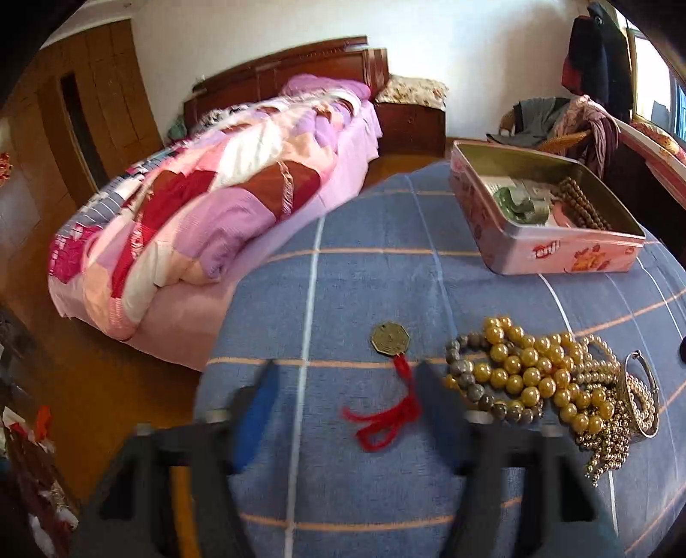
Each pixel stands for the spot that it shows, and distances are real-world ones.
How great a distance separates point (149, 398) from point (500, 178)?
122.7 cm

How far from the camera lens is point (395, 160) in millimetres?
1786

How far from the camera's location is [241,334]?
0.16 metres

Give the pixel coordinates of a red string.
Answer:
(388, 416)

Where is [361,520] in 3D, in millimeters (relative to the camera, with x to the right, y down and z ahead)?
(7, 99, 86)

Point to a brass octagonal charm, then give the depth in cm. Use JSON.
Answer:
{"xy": [389, 339], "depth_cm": 15.0}

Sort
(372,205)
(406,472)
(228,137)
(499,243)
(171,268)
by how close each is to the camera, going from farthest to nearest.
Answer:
(228,137) → (171,268) → (372,205) → (499,243) → (406,472)

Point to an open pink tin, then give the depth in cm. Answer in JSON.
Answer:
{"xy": [553, 253], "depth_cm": 15.1}

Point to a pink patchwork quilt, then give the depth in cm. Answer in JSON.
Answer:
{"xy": [206, 201], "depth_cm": 41.6}

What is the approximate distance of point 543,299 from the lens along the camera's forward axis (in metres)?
0.15

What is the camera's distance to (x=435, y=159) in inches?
68.81

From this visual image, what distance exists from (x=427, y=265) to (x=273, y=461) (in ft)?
0.53

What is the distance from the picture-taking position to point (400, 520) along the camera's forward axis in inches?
3.31

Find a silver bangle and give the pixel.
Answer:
[643,399]

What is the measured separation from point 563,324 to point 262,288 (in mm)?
217

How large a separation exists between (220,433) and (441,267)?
171 millimetres

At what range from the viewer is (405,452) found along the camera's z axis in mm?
107

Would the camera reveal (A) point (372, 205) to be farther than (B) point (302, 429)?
Yes

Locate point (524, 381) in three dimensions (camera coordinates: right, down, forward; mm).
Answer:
(94, 45, 111)

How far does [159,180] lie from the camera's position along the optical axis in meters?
0.55

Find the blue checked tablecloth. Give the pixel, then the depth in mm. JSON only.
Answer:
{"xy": [369, 283], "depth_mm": 177}

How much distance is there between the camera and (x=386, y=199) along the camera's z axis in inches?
9.47

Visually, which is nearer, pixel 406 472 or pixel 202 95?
pixel 406 472
